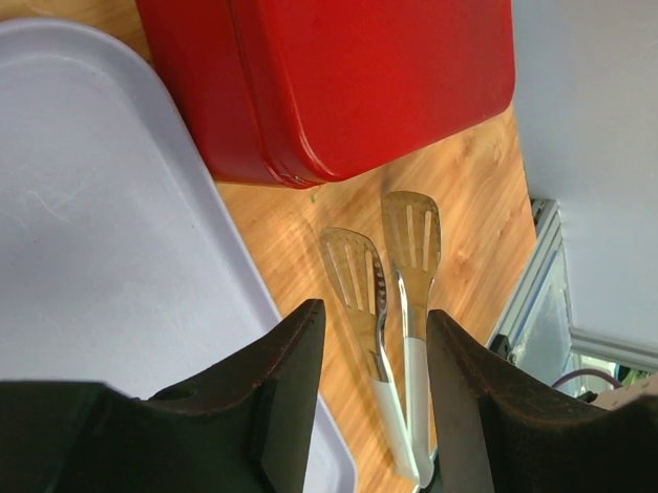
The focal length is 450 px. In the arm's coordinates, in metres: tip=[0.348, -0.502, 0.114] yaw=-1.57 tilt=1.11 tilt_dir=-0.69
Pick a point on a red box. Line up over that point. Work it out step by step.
Red box: pixel (320, 84)
Spot straight below the gripper: (214, 279)
Error right in the image ~ 0.000 m
Error up in the image ~ 0.076 m
Image right, in the arm's axes = (cos(yaw), sin(yaw)) = (cos(-1.57), sin(-1.57)) = (0.001, -1.000)
Image up, in the arm's axes = (-sin(yaw), cos(yaw)) = (1.000, 0.001)
Move = error right * image right + error up * image up = 0.000 * (0.001, -1.000) + 0.076 * (1.000, 0.001) = (0.076, 0.000) m
Goal = tip + move = (0.348, -0.502) + (0.076, 0.000) = (0.424, -0.502) m
Length of the move = sqrt(0.076**2 + 0.000**2) = 0.076 m
Lined up before the move (within 0.02 m)? 0.076 >= 0.02, so no
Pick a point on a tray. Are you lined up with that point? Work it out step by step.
Tray: pixel (91, 278)
Spot straight below the gripper: (214, 279)
Error right in the image ~ -0.051 m
Error up in the image ~ 0.006 m
Image right, in the arm's axes = (cos(yaw), sin(yaw)) = (cos(-1.57), sin(-1.57)) = (0.001, -1.000)
Image up, in the arm's axes = (-sin(yaw), cos(yaw)) = (1.000, 0.001)
Move = error right * image right + error up * image up = -0.051 * (0.001, -1.000) + 0.006 * (1.000, 0.001) = (0.006, 0.051) m
Goal = tip + move = (0.348, -0.502) + (0.006, 0.051) = (0.354, -0.451) m
Length of the move = sqrt(0.006**2 + 0.051**2) = 0.051 m
Lined up (within 0.02 m)? 0.051 >= 0.02, so no
